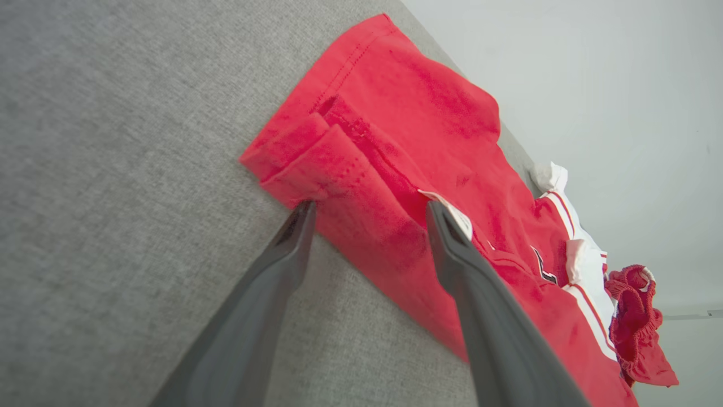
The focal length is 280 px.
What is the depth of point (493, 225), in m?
0.21
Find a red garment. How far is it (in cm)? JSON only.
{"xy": [380, 131], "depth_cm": 12.6}
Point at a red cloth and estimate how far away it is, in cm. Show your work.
Pixel: (631, 283)
Opposite edges: (623, 269), (650, 383)
Size in pixels = √((650 - 623)² + (383 - 269)²) = 117 px
Actual size ≈ 14.2 cm
Depth = focal length × actual size / size in pixels = 280 × 14.2 / 117 = 34.0 cm
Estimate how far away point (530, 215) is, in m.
0.26
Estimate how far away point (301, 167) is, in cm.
9.9
